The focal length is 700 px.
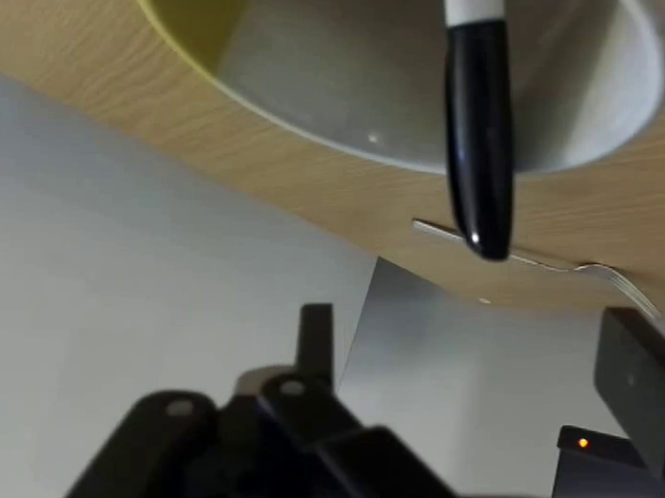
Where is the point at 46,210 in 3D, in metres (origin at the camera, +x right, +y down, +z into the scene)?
(-0.287, -0.039, 0.707)

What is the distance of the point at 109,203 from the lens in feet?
2.432

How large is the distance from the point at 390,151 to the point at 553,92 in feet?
0.141

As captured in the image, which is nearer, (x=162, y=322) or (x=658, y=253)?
(x=658, y=253)

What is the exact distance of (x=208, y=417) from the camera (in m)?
0.115

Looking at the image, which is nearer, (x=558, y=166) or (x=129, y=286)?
(x=558, y=166)

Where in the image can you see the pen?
(479, 104)

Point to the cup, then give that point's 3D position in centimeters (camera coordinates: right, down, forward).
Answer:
[355,47], at (0.6, -5.3, 18.4)

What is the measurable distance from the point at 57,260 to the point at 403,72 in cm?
60.9

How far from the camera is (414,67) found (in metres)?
0.185

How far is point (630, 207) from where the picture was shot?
424mm

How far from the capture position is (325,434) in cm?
10.4

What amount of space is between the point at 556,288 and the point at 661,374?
52.5 centimetres

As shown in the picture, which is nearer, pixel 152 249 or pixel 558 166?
pixel 558 166

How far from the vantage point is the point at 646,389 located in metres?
0.141

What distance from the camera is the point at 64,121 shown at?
71.6 cm

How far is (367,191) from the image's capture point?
0.539 m

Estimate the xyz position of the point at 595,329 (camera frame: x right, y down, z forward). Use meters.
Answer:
(0.269, 0.083, 0.710)

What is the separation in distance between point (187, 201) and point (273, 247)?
12.1cm
